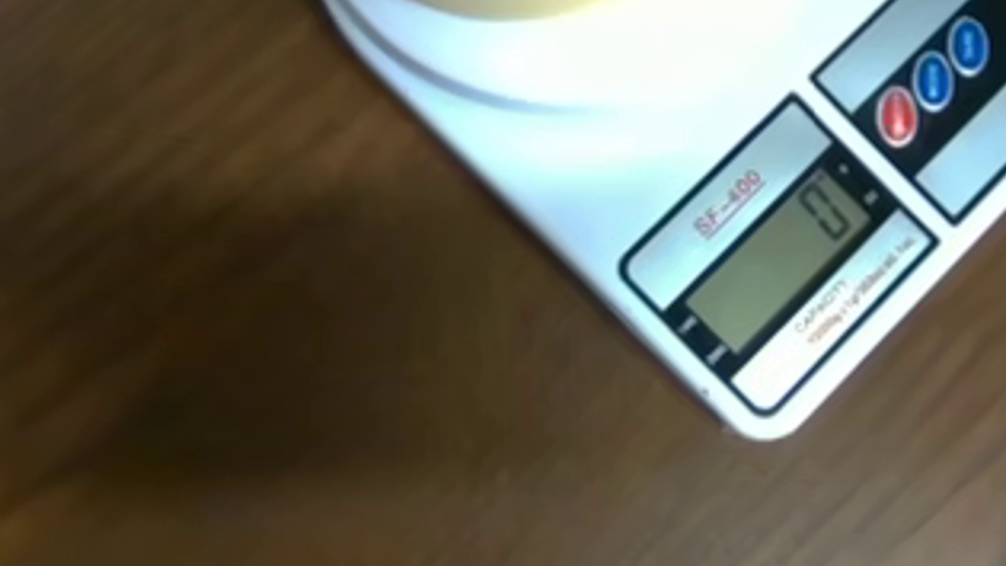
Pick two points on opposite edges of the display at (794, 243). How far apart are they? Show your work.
Real size ≈ 5.1 cm
Edges: (711, 328), (846, 192)
Size in the image = √((846 − 711)² + (328 − 192)²) = 192 px
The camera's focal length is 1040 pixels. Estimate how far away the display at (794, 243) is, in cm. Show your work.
Distance from the camera = focal length × real size / size in the image = 1040 × 5.1 / 192 = 27.6 cm
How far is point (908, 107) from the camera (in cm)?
27.6
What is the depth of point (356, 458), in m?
0.275
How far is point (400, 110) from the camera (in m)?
0.296
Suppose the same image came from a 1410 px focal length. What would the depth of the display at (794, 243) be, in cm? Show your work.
Distance from the camera = focal length × real size / size in the image = 1410 × 5.1 / 192 = 37.5 cm
